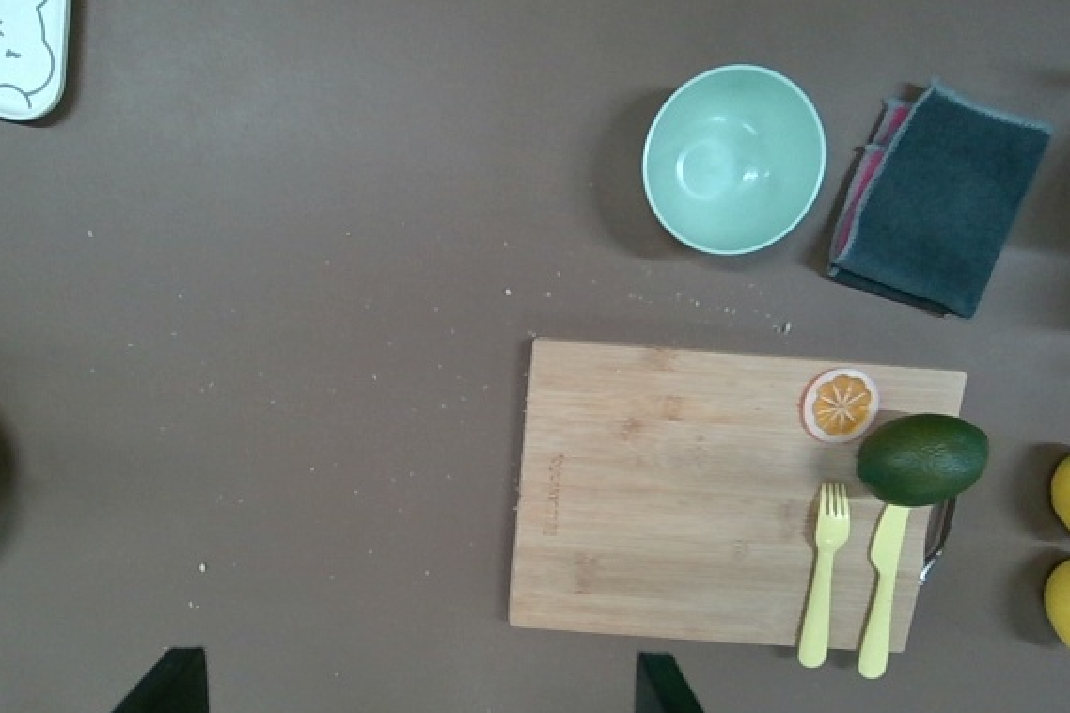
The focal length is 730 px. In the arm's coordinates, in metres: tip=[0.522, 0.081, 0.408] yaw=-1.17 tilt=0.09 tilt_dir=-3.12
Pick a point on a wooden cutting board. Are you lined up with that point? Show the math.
Wooden cutting board: at (674, 469)
Where the gripper would land: (474, 378)
Error right in the image: about 0.154 m
Error up in the image: about -0.071 m
Image right, in the arm's axes = (cos(yaw), sin(yaw)) = (cos(-1.17), sin(-1.17)) = (0.390, -0.921)
Image up, in the arm's axes = (-sin(yaw), cos(yaw)) = (0.921, 0.390)
Move = error right * image right + error up * image up = 0.154 * (0.390, -0.921) + (-0.071) * (0.921, 0.390) = (-0.005, -0.170) m
Goal = tip + move = (0.522, 0.081) + (-0.005, -0.170) = (0.517, -0.089) m
Distance to move = sqrt((-0.005)^2 + (-0.170)^2) = 0.170 m
Lined up (within 0.02 m)? 0.170 >= 0.02, so no
